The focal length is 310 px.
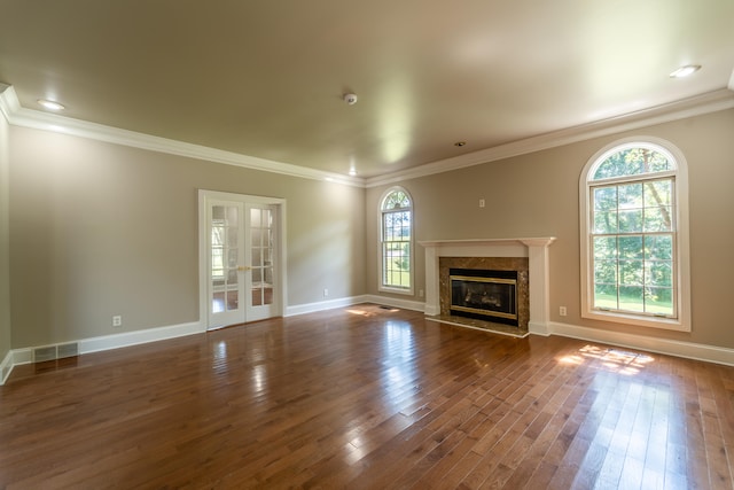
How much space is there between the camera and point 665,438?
2.07 metres

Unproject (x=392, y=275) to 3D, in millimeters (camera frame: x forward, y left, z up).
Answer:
(6727, -554, -665)

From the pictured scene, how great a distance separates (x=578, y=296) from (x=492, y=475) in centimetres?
334

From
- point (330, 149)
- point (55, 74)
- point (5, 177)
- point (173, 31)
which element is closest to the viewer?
point (173, 31)

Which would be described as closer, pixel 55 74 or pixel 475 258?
pixel 55 74

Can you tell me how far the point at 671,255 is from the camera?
11.9 ft

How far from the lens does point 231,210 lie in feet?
16.9

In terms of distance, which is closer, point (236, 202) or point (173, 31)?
point (173, 31)

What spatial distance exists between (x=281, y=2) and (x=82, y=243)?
12.5ft

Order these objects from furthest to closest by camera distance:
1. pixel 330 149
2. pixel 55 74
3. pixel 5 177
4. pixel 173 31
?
pixel 330 149
pixel 5 177
pixel 55 74
pixel 173 31

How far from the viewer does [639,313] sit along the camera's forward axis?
382cm

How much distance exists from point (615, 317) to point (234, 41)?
5.03 metres

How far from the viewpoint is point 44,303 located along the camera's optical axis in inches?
141

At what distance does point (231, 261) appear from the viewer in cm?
512

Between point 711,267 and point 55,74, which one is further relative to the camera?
point 711,267

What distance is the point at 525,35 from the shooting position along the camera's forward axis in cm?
228

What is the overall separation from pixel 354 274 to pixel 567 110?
4.74 metres

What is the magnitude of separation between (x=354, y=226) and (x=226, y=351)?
12.5ft

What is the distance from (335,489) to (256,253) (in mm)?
4375

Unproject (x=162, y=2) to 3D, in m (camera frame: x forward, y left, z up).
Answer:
(1.94, 1.27, 1.50)

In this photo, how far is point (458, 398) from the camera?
2.62 m

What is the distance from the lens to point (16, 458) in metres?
1.94

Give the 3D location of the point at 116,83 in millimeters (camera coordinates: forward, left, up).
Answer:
(2885, 2308, 1489)
